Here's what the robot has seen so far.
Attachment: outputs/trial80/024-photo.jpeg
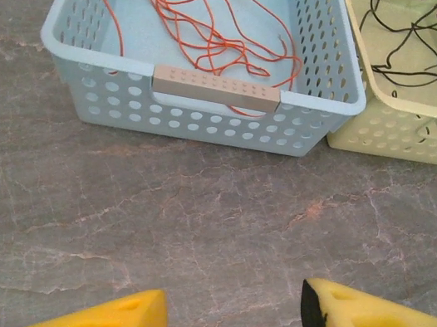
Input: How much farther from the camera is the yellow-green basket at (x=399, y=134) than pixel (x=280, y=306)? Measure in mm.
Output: 49 millimetres
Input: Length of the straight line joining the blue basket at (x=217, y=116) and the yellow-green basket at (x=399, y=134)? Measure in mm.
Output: 159 millimetres
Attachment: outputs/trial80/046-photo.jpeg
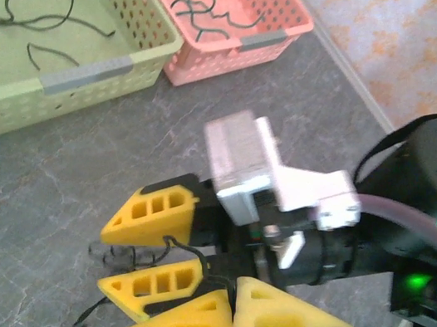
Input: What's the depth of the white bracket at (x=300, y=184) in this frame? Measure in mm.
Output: 132 millimetres
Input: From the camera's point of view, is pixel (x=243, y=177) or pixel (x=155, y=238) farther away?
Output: Pixel (x=155, y=238)
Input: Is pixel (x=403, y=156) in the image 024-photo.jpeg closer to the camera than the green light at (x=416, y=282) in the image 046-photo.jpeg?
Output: No
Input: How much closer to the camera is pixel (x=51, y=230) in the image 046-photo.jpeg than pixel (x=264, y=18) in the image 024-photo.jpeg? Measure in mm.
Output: 82 millimetres
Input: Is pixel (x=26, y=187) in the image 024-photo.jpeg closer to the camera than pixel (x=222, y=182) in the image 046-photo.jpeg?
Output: No
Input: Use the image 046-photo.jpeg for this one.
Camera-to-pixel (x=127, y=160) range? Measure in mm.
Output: 351 millimetres
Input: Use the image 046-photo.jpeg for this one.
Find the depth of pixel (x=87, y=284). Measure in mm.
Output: 288 millimetres
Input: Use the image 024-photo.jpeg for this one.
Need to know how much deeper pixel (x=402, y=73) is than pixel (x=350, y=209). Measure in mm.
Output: 98 millimetres
